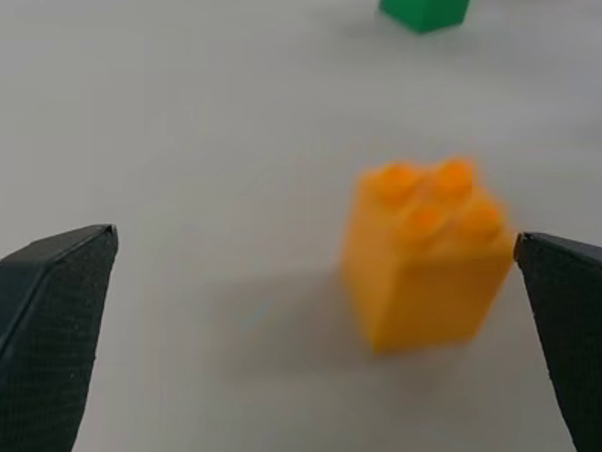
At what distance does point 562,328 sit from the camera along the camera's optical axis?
0.296ft

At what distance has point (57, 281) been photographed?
7.4 cm

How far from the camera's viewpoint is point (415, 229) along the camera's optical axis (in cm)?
13.9

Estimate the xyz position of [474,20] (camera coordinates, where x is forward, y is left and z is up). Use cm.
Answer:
(29.9, -8.5, 10.2)

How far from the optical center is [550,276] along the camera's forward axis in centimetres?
9.5

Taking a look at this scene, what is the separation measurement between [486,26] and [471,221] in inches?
7.48

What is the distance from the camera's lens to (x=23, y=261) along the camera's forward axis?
0.246 feet

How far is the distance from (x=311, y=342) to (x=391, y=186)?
0.045 meters

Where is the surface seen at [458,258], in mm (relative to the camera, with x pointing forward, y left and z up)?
(140, -36, -7)

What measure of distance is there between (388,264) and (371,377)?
2.9 cm

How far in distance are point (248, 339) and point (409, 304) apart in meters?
0.041

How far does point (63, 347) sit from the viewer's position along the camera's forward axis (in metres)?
0.076

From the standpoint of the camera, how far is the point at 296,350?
15.4cm

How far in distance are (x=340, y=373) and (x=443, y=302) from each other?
0.030m

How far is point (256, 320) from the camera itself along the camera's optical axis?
0.519ft

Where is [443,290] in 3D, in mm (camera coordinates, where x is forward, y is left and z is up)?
(146, -34, -15)

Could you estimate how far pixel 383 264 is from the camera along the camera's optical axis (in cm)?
14.7
